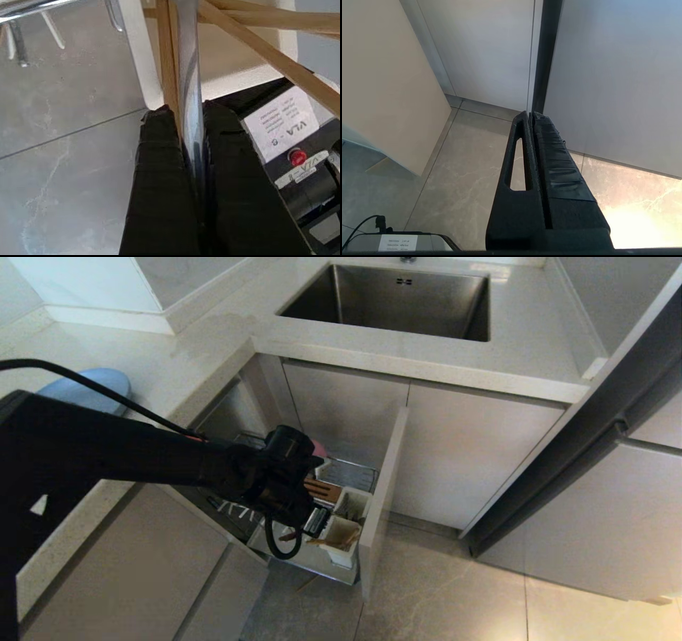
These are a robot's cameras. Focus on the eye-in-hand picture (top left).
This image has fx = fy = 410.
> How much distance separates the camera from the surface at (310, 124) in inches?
24.6
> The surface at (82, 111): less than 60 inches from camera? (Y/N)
Y
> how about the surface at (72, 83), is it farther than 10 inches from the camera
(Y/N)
Y
